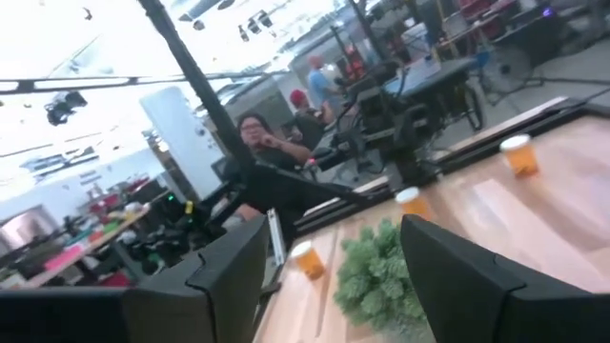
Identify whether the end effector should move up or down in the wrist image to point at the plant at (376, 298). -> Down.
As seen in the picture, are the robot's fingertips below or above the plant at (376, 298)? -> Above.
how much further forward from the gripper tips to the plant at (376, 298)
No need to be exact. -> About 6 inches.
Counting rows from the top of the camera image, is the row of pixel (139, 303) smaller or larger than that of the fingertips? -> Larger.
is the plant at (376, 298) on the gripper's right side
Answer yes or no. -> Yes.
